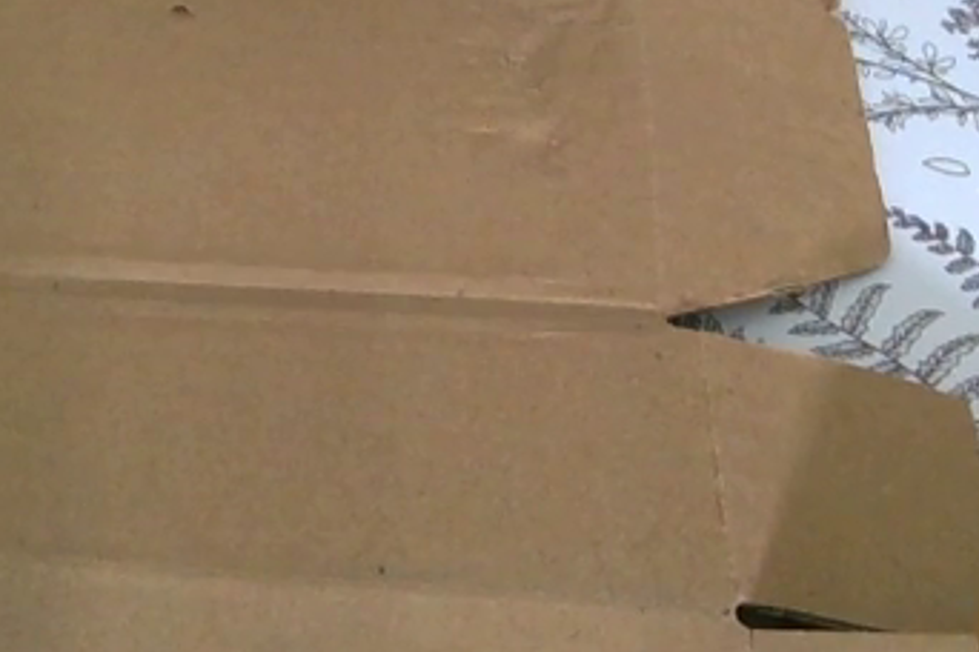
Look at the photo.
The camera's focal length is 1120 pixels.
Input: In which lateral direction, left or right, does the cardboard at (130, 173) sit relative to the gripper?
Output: left
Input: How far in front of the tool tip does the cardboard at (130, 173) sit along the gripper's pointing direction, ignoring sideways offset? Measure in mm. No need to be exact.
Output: Approximately 118 mm.
